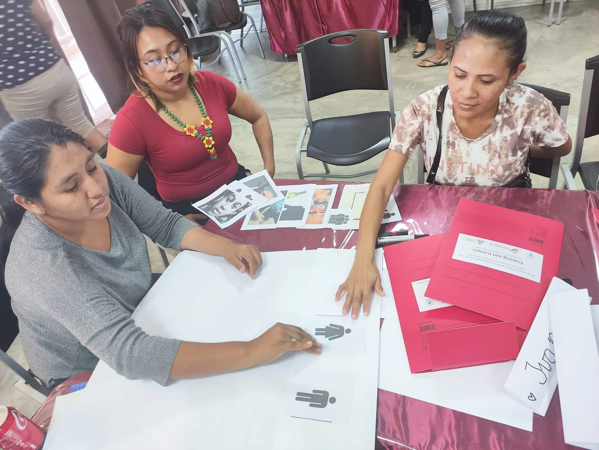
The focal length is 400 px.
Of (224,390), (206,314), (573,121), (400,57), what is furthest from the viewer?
(400,57)

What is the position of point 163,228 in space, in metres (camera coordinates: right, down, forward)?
(-0.43, 0.01, 1.27)

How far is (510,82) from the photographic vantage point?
1.10 metres

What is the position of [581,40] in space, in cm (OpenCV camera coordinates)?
(238, -156, 337)

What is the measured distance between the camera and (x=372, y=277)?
0.92m

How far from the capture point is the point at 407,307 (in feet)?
2.80

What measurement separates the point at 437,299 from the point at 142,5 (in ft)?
4.72

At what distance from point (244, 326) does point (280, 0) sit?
3843mm

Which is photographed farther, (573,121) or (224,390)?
(573,121)

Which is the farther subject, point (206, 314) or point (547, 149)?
point (547, 149)

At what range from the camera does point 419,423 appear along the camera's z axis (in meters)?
0.69

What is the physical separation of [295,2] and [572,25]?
100 inches

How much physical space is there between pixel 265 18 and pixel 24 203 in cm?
377

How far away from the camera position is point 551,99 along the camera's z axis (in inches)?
49.4

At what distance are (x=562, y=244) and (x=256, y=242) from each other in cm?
76

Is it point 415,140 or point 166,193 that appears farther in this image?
point 166,193

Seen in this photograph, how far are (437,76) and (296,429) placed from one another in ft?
10.9

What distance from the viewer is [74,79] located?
2975mm

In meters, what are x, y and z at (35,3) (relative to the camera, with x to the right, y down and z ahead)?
(-1.72, -1.44, 2.61)

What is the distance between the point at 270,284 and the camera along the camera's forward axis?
1.01 m

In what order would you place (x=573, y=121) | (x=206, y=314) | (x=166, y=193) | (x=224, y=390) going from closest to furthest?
(x=224, y=390) → (x=206, y=314) → (x=166, y=193) → (x=573, y=121)

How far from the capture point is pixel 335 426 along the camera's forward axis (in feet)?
2.31

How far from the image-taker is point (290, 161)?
2834mm
